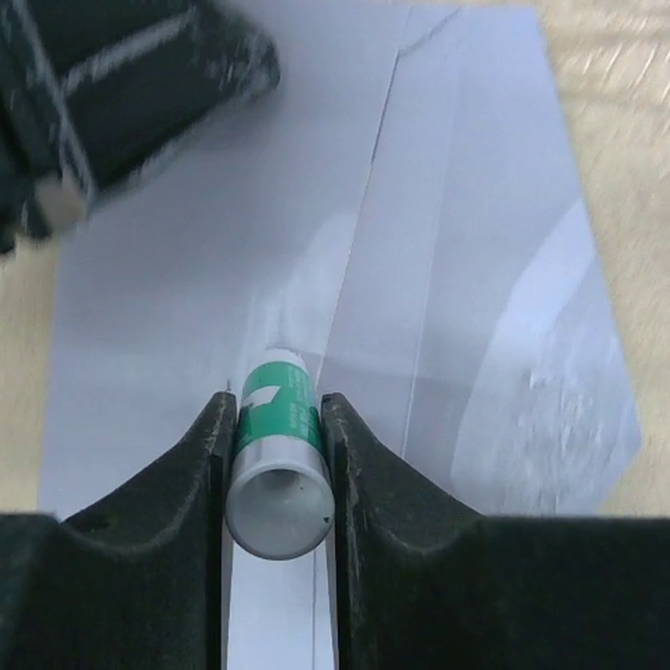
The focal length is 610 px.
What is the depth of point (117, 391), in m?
0.19
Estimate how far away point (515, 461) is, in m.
0.18
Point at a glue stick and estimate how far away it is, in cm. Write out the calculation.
Pixel: (278, 494)
Edges: (234, 454), (323, 454)
Apparent span = 323 - 234 = 89 px
True span: about 1.7 cm
Distance = focal length * true span / apparent span = 610 * 1.7 / 89 = 11.7 cm
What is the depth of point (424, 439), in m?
0.18
